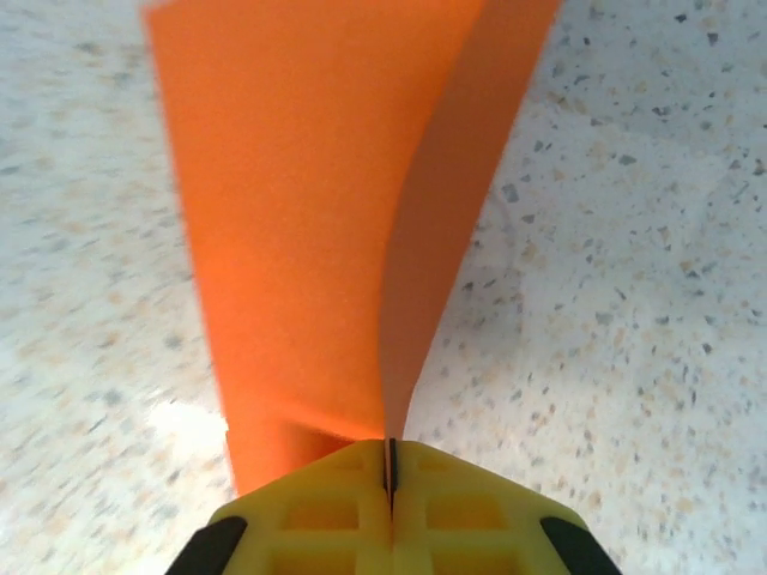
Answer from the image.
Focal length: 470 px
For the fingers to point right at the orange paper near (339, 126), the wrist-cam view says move up.
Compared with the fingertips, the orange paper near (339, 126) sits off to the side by 12 millimetres left.
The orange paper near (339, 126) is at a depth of 108 millimetres.
